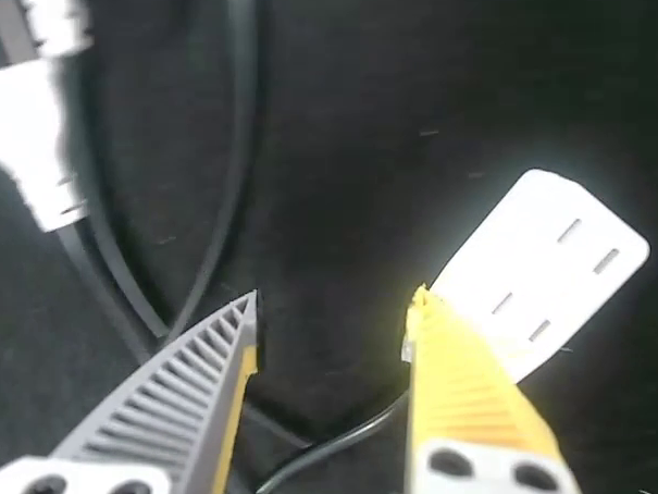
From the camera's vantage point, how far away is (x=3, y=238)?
129 mm

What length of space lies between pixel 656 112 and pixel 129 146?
0.428 feet

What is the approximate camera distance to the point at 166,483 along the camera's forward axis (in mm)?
70

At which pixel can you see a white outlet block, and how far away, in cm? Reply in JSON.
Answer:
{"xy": [532, 269], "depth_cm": 13.0}

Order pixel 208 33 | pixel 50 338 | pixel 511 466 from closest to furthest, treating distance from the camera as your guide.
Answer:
pixel 511 466, pixel 208 33, pixel 50 338

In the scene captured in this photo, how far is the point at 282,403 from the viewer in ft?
0.474

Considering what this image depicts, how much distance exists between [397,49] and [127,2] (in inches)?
2.54

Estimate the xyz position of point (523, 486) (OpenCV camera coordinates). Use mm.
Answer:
(28, 35, 74)

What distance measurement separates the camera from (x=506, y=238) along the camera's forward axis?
0.129m

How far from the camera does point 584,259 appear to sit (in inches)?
5.03

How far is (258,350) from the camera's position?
118 millimetres

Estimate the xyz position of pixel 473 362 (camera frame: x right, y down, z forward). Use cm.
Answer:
(2.9, 2.4, 10.3)

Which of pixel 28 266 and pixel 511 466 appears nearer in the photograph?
pixel 511 466

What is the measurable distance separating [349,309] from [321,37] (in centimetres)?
7.0

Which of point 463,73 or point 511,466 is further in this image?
point 463,73

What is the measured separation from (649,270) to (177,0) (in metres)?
0.138

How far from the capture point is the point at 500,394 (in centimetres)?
9.4

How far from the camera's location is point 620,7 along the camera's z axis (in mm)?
117
